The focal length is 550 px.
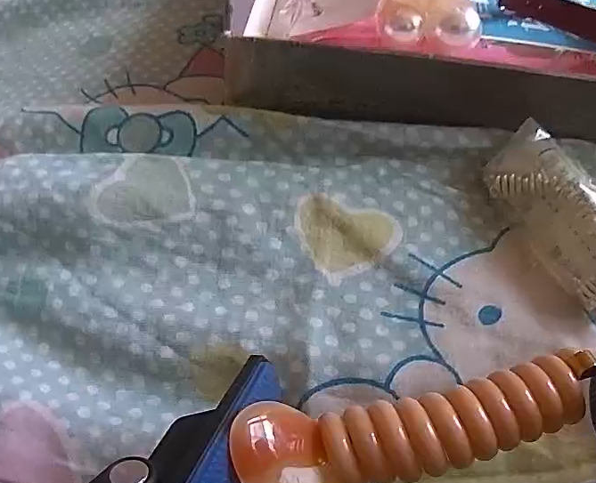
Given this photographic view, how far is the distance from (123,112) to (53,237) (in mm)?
51

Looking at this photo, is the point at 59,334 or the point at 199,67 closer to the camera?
the point at 59,334

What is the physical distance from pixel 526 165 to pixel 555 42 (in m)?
0.11

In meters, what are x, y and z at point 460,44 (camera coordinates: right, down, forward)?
(0.064, -0.082, 0.209)

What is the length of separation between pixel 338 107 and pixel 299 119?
1.4 cm

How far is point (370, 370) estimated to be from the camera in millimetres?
146

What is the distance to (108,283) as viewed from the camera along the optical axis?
160 millimetres

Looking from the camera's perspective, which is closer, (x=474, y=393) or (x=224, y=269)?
(x=474, y=393)

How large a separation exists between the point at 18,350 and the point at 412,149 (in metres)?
0.14

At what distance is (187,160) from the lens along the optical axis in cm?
17.4

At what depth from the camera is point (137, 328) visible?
0.502 ft

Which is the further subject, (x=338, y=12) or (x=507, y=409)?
(x=338, y=12)

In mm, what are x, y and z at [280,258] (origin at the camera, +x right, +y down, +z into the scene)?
(-5, 5, 163)

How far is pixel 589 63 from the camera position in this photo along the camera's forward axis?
0.22m

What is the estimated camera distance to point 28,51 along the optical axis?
0.24 meters

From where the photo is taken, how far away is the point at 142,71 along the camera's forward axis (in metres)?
0.22

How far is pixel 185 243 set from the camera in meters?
0.16

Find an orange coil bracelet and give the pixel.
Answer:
[461,419]
